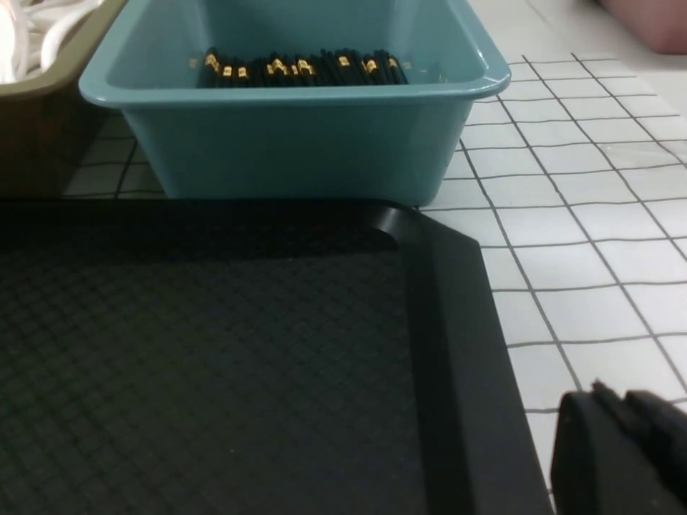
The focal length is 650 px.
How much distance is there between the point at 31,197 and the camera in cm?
41.2

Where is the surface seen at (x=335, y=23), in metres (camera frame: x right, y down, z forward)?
(-0.006, -0.210, 0.589)

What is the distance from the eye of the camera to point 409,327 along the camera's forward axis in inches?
12.60

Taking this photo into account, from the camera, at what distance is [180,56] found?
1.713 ft

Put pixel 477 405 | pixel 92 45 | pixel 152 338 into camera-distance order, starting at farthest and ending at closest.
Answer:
pixel 92 45 → pixel 152 338 → pixel 477 405

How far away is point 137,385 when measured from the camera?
0.30 meters

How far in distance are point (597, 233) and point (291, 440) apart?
8.97 inches

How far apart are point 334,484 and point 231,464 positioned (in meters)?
0.04

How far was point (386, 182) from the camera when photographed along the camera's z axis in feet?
1.30

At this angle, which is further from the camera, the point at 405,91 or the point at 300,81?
the point at 300,81

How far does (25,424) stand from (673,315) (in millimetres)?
311

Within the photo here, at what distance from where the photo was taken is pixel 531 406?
285 millimetres

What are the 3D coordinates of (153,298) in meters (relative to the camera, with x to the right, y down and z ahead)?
(-0.099, 0.022, 0.344)

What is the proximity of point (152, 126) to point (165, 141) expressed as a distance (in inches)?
0.43

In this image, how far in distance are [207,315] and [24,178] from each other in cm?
16.0

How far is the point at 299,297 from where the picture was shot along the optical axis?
341 mm

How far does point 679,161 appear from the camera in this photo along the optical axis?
449 mm

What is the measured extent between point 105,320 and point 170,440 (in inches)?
3.47

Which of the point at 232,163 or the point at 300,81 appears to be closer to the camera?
the point at 232,163

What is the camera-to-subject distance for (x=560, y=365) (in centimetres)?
30.5

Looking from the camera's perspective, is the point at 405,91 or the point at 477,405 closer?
the point at 477,405

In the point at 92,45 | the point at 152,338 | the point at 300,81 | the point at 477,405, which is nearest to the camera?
the point at 477,405

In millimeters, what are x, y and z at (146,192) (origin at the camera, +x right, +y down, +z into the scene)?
(-127, -42, 427)
